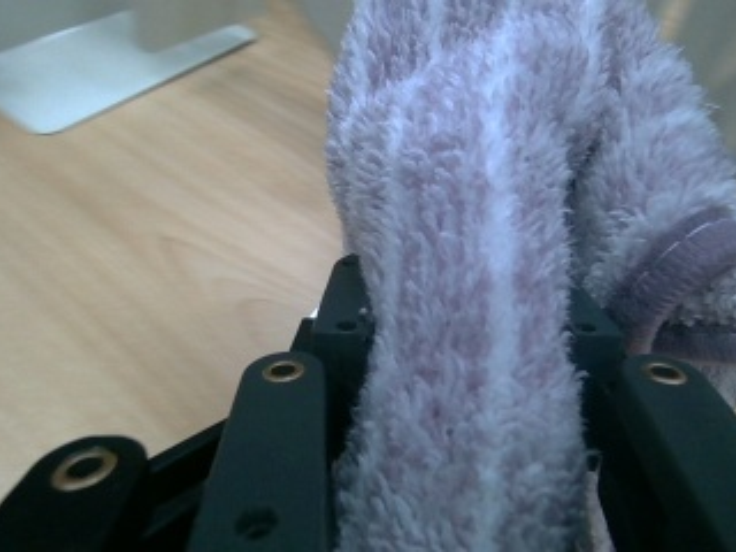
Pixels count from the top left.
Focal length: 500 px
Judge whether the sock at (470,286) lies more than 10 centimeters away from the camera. no
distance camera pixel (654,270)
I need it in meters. 0.090 meters
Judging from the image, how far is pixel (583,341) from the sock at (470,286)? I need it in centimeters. 2.0 centimeters
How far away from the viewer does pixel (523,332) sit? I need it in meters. 0.072 meters
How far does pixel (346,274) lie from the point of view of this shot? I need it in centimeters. 9.8 centimeters
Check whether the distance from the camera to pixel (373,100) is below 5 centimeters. no
